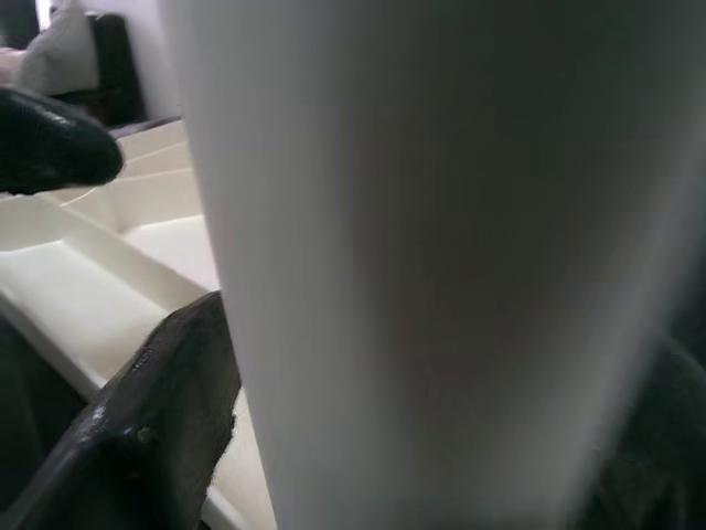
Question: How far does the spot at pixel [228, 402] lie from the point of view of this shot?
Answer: Maybe 73 mm.

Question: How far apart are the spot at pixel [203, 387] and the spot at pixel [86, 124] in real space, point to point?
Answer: ~87 mm

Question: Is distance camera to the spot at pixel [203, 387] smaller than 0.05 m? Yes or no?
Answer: No

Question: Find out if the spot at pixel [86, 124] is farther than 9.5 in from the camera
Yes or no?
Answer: No

